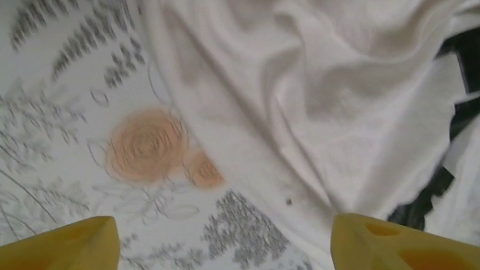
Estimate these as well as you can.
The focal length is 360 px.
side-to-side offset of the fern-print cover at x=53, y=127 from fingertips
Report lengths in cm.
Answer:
Left by 7.1 centimetres.
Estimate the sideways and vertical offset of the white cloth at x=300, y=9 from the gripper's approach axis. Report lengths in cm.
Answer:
Right by 4.1 centimetres, then up by 3.2 centimetres.
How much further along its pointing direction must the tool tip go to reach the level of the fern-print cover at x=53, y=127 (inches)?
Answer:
2.3 inches.
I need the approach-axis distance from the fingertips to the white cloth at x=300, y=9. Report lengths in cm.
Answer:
12.2 centimetres.
